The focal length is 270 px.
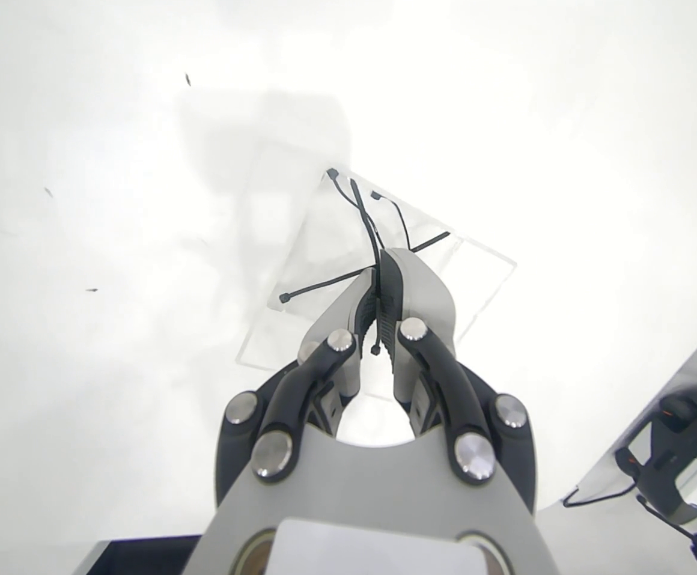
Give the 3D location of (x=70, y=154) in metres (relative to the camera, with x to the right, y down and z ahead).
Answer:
(-0.111, -0.054, 0.116)

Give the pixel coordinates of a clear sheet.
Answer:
(480, 274)

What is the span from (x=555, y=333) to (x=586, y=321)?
2.5cm

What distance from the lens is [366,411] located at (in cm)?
21.3

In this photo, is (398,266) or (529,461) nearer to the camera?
(529,461)

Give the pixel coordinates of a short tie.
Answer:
(405, 226)

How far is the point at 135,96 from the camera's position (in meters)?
0.107

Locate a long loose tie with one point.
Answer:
[318, 285]

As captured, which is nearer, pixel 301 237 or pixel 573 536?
pixel 301 237

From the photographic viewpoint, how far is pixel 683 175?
0.432ft

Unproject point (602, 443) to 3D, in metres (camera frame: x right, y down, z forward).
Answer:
(0.267, 0.162, 0.267)

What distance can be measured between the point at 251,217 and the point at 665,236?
0.840 ft

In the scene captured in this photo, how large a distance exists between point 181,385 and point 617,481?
2730 mm

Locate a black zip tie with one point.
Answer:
(372, 232)

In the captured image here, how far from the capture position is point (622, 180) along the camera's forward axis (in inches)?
5.20

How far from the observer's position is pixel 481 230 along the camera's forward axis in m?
0.143

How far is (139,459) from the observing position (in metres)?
0.211

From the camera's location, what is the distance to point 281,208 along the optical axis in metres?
0.132

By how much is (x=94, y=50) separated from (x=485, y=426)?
17.5cm

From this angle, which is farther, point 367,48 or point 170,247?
point 170,247

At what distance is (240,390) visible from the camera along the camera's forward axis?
0.189 metres
